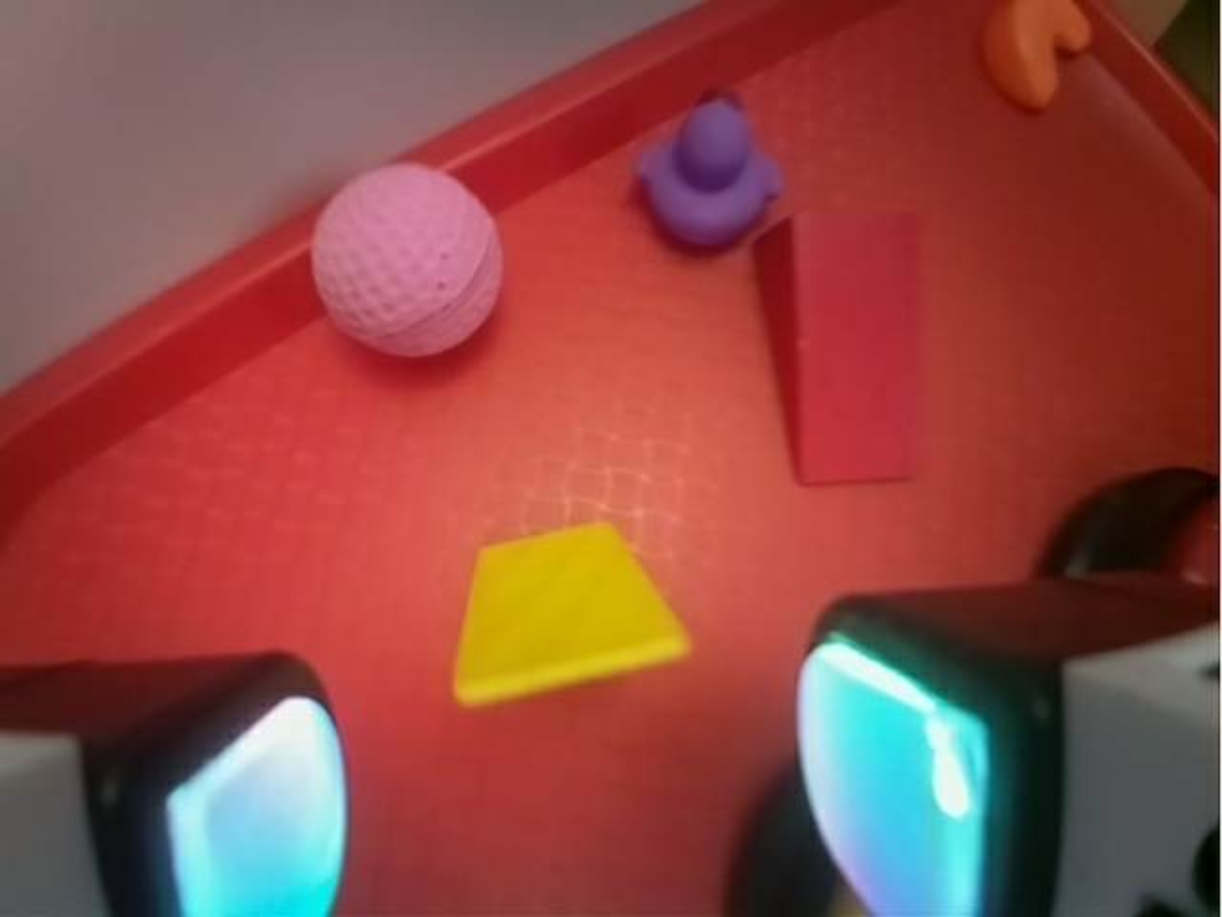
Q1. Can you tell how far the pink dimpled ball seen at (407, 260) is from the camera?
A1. 11.5 centimetres

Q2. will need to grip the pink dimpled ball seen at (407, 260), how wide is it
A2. 3.7 centimetres

